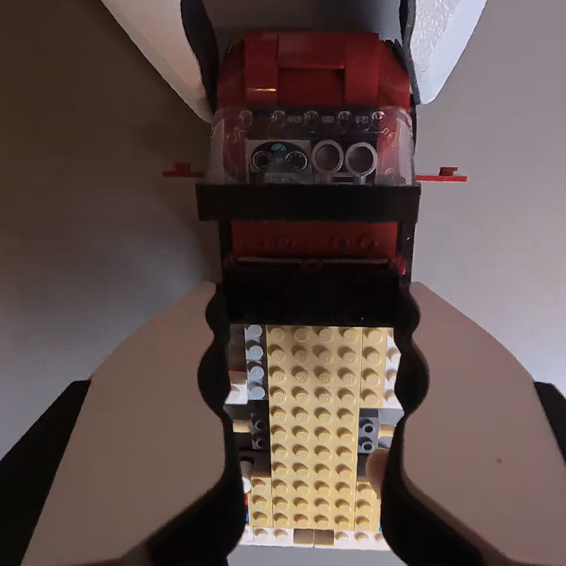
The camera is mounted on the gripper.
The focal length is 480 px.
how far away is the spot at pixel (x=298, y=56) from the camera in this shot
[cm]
11.8 centimetres
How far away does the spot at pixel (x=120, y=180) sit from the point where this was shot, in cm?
17.0 centimetres
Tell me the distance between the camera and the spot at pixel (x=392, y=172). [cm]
11.4 centimetres
